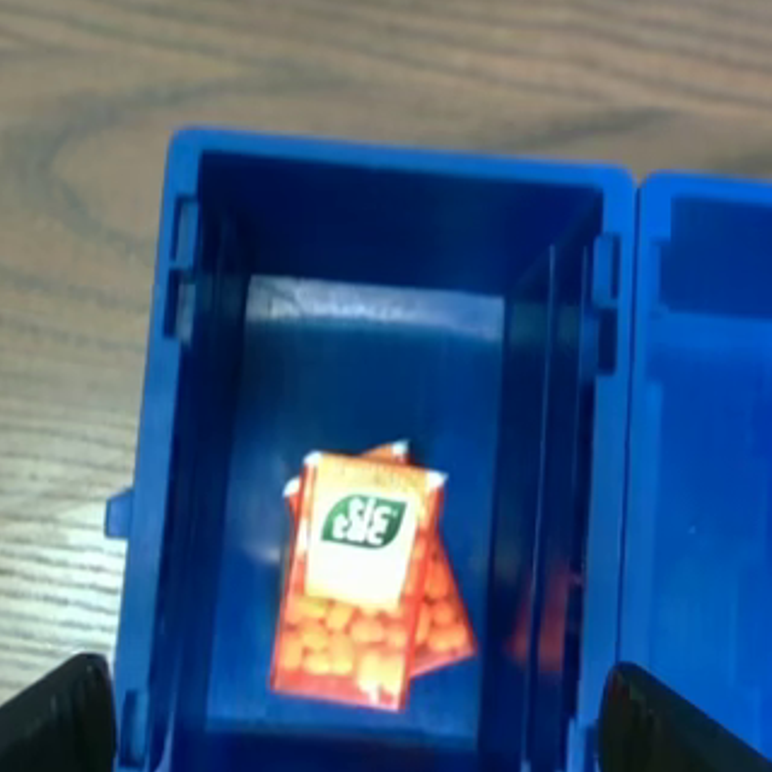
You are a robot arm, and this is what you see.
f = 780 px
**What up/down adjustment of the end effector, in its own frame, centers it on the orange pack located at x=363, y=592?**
4.6 cm down

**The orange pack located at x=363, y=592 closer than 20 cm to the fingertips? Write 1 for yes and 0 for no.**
1

